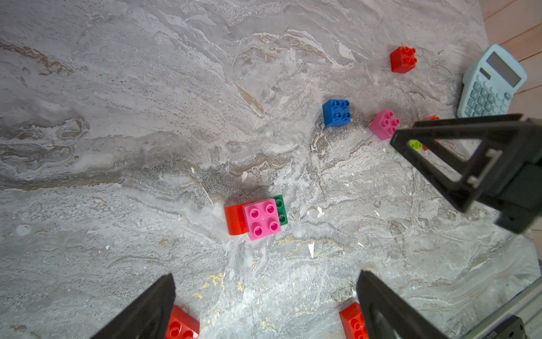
EE-frame delta to the small red studded plastic brick located at column 403, row 59 - right 228 millimeters, up 104 millimeters, forward 297 millimeters
Euclidean distance to the dark green brick located at column 283, row 210 from fingertips - 119 millimeters
end effector to the pink brick located at column 260, row 212 axial - 87 millimeters
the pink brick located at column 260, row 212 lateral displacement - left 5 millimeters
